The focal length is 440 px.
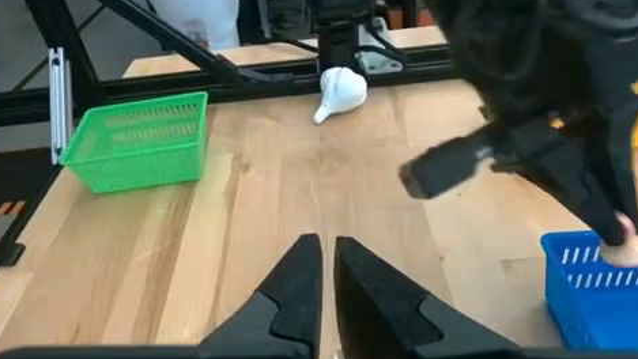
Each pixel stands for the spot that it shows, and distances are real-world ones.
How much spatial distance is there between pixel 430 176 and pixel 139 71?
0.628 m

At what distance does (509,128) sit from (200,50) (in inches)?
17.77

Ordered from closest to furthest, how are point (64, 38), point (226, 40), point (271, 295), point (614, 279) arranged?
point (271, 295), point (614, 279), point (64, 38), point (226, 40)

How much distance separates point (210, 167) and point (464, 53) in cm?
33.7

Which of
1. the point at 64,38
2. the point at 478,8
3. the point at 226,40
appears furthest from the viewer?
the point at 226,40

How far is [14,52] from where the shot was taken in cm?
301.1

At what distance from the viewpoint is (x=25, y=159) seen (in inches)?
79.62

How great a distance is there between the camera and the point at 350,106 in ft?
1.818

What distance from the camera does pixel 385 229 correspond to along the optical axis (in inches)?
16.24

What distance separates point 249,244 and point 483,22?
273mm

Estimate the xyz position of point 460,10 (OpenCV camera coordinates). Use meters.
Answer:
(0.075, -0.090, 0.238)

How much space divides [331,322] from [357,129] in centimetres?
26.4

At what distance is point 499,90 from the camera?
244 mm

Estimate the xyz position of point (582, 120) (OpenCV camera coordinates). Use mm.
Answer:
(137, -31, 237)

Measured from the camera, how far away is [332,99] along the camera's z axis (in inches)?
21.53

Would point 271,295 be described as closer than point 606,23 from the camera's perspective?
Yes

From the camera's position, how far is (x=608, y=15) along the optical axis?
0.610 feet

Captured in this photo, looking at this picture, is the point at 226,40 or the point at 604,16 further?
the point at 226,40

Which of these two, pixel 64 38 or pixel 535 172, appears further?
pixel 64 38

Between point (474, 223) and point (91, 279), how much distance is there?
353 mm

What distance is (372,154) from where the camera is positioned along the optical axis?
19.65 inches

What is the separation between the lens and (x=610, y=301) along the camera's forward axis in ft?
1.102

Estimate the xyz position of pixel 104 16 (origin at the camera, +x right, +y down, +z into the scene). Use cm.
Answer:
(-166.6, -125.8, 328.3)
